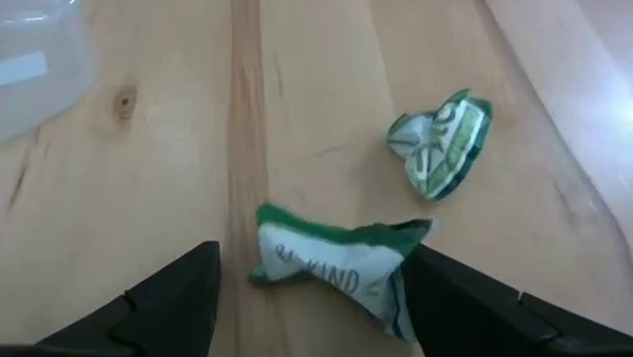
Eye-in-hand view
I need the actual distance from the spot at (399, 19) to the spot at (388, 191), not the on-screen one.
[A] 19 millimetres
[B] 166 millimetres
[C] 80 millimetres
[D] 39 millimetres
C
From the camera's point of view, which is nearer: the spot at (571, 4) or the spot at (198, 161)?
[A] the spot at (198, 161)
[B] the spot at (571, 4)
A
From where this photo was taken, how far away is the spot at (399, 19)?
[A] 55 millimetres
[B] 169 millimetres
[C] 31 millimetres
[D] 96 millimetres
B
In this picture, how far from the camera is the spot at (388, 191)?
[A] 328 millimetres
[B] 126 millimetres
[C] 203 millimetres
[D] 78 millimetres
B
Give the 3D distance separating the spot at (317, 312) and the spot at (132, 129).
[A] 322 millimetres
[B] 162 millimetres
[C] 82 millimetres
C
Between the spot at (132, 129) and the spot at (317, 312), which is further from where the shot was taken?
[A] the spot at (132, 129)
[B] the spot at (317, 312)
A
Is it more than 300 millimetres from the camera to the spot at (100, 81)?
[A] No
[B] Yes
A
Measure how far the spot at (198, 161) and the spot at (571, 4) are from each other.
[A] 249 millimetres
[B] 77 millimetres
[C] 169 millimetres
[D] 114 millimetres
C
